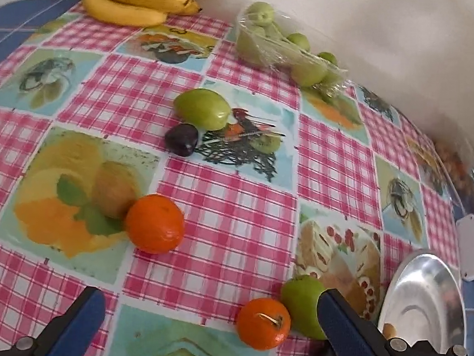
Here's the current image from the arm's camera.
Which way would a fan aimed from the larger orange at (155,223) at the green fruit at (302,305) push the air, left or right as seen by the camera? -> right
If the stem at (278,321)'s image x-coordinate (increasing rightward) were mistakenly reported using the larger orange at (155,223)'s, would the value be too large or too small? -> too small
